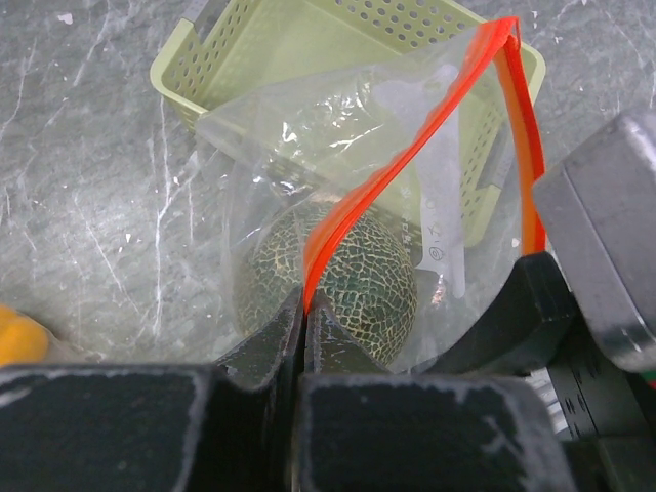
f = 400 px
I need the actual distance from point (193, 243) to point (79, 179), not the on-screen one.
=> 0.116 meters
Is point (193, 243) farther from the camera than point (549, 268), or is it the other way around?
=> point (193, 243)
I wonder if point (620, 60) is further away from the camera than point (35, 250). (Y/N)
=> Y
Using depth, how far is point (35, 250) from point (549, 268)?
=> 0.391 meters
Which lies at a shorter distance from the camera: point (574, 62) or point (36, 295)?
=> point (36, 295)
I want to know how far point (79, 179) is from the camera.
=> 0.360 meters
